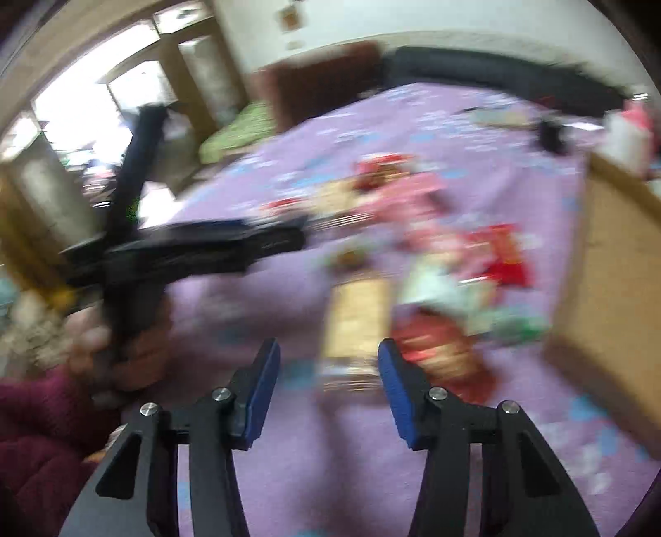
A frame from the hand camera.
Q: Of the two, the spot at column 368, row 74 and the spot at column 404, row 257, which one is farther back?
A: The spot at column 368, row 74.
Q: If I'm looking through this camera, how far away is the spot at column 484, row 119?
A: 33.9 centimeters.
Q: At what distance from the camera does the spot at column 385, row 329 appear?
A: 15.6 centimeters.
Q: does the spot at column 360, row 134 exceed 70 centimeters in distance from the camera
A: No.
